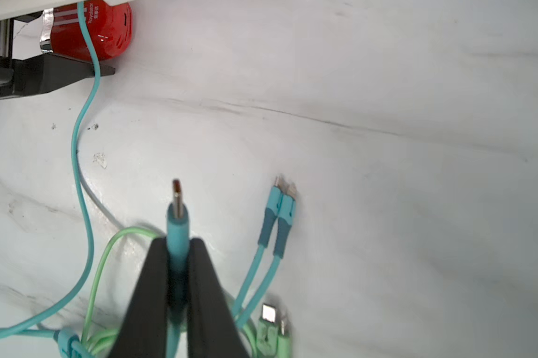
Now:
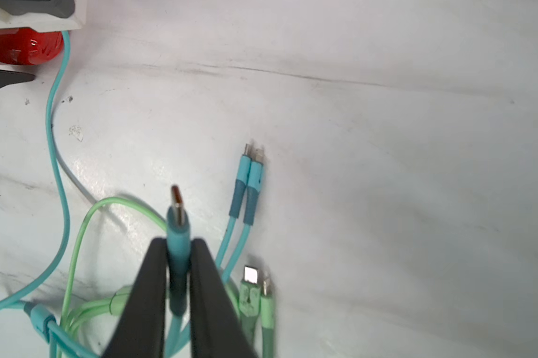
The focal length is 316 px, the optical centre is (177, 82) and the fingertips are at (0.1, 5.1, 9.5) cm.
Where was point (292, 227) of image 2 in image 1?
[310, 269]
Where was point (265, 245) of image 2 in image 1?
[284, 285]
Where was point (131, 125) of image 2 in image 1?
[155, 156]
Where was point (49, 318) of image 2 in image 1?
[73, 338]
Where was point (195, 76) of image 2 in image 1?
[218, 113]
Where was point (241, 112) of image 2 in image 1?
[262, 151]
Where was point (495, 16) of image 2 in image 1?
[507, 76]
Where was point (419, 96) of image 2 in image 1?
[435, 147]
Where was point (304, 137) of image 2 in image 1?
[324, 180]
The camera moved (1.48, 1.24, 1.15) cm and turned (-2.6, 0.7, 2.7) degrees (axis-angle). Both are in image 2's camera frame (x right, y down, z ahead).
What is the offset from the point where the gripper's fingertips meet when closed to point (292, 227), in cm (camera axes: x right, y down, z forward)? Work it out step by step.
In image 1: (310, 269)
Lens distortion: small
Without the rotation = (310, 269) rotated by (2.6, -0.7, -2.7) degrees = (310, 243)
Shift in x = 310 - 292 = 18 px
Pixels from centre = 310 - 177 = 133 px
Depth = (focal length * move right - pixels from centre * move ahead) / shift = (316 * 1.48 - 133 * 1.15) / 18 = (467.68 - 152.95) / 18 = 314.73 / 18 = 17.5 cm
Right of the camera ~ 6.4 cm
Down from the camera ~ 7.5 cm
From the fingertips = (right, down, depth) - fingertips = (6.4, 7.5, 17.5) - (0.1, 5.1, 9.5) = (6.3, 2.4, 8.0) cm
If I closed now, would that point be between the fingertips? no
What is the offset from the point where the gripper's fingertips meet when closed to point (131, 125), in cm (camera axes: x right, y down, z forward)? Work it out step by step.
In image 1: (155, 156)
Lens distortion: small
Without the rotation = (155, 156) rotated by (2.6, -0.7, -2.7) degrees = (154, 142)
Shift in x = 154 - 131 = 23 px
Pixels from centre = 154 - 177 = -23 px
Depth = (focal length * move right - pixels from centre * move ahead) / shift = (316 * 1.48 - (-23) * 1.15) / 23 = (467.68 - (-26.45)) / 23 = 494.13 / 23 = 21.5 cm
Right of the camera = (x - centre x) * depth / focal length = (131 - 177) * 21.5 / 316 = -3.1 cm
Down from the camera = (y - centre y) * depth / focal length = (125 - 82) * 21.5 / 316 = 2.9 cm
From the fingertips = (right, down, depth) - fingertips = (-3.1, 2.9, 21.5) - (0.1, 5.1, 9.5) = (-3.2, -2.2, 12.0) cm
If I closed now, would that point be between the fingertips? no
